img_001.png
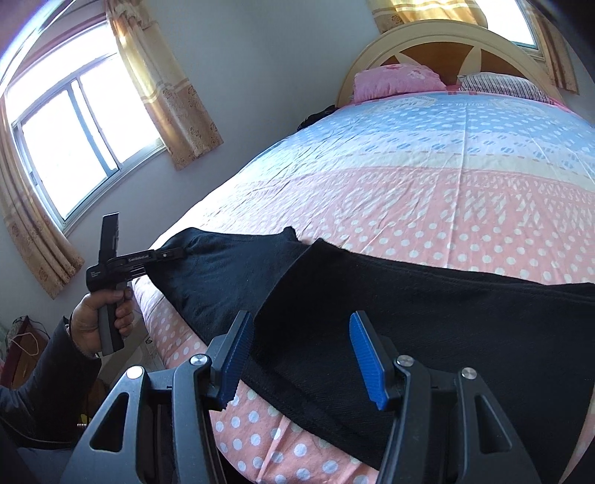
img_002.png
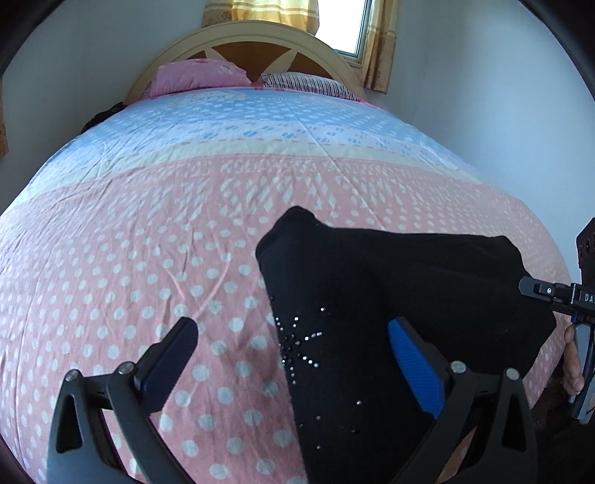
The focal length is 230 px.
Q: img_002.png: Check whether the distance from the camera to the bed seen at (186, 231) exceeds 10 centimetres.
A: Yes
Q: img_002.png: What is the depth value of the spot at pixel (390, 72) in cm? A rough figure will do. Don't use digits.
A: One hundred thirty-two centimetres
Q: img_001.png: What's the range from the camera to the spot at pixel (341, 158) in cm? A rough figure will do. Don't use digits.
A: Forty-six centimetres
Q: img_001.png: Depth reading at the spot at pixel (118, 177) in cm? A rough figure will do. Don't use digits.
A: One hundred three centimetres
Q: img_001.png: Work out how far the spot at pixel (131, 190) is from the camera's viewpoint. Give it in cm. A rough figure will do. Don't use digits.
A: One hundred ten centimetres
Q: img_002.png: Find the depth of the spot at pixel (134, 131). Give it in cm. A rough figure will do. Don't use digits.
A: Forty-one centimetres
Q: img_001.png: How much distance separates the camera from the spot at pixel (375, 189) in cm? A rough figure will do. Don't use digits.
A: Thirty-two centimetres
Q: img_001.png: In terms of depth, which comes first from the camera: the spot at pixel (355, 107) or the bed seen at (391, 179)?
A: The bed seen at (391, 179)
